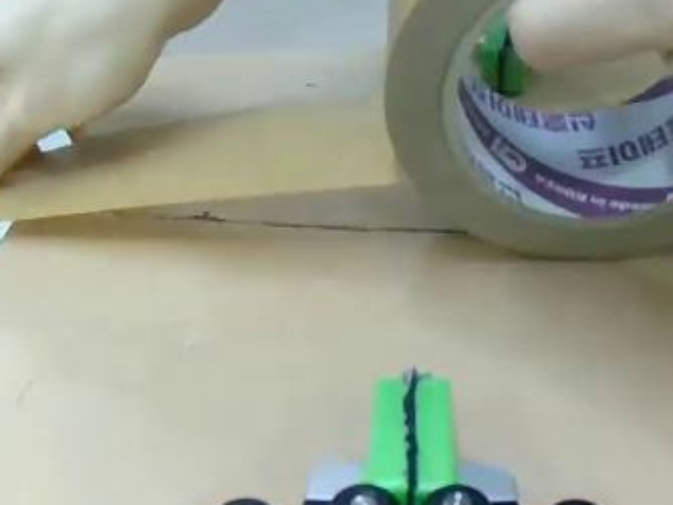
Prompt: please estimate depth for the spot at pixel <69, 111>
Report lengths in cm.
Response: Depth: 22.8 cm.

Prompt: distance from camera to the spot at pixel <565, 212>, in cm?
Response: About 19.6 cm from the camera.

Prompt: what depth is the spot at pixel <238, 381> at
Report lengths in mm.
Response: Roughly 182 mm.

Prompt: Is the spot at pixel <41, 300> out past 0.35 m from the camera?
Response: nope

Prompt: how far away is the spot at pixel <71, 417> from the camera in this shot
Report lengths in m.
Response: The depth is 0.179 m.

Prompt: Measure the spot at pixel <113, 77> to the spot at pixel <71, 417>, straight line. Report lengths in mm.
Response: My estimate is 111 mm.

